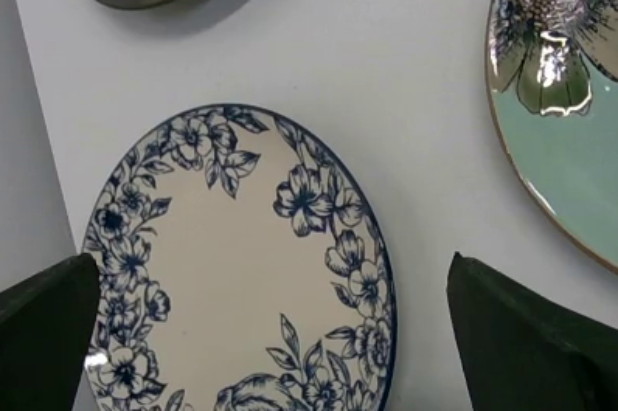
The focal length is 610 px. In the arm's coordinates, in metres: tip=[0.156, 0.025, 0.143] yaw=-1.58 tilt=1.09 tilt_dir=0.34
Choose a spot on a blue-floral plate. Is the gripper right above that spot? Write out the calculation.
Blue-floral plate: pixel (246, 315)
Where the gripper would land: (462, 261)
Error right in the image ≈ -0.118 m
Error up in the image ≈ -0.028 m
Image right, in the arm's axes = (cos(yaw), sin(yaw)) = (cos(-1.58), sin(-1.58)) = (-0.009, -1.000)
Image up, in the arm's axes = (-sin(yaw), cos(yaw)) = (1.000, -0.009)
Move = error right × image right + error up × image up = -0.118 × (-0.009, -1.000) + (-0.028) × (1.000, -0.009) = (-0.027, 0.118) m
New position = tip + move = (0.156, 0.025) + (-0.027, 0.118) = (0.129, 0.143) m
Length of the move = √((-0.027)² + 0.118²) = 0.121 m
Lined up (within 0.02 m)? 0.121 ≥ 0.02, so no
